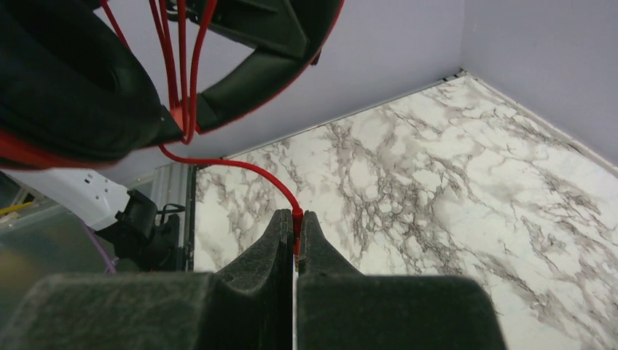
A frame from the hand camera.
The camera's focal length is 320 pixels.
> Please give distance of the spot at pixel 20,63 from the spot at pixel 347,144. Use centimetres. Reply in plain English.
Around 63.2 cm, point to point.
> Okay, the spot at pixel 154,53 versus the spot at pixel 341,263: which one's closer to the camera? Reply in plain English.
Pretty sure it's the spot at pixel 341,263.
> Tell me the distance from the camera to the spot at pixel 213,102. Use centimetres. Reply in plain English.
It's about 20.7 cm away.
> From the camera, how far is the spot at pixel 20,63 (centimetres)? Reply in plain English.
The depth is 9.5 cm.
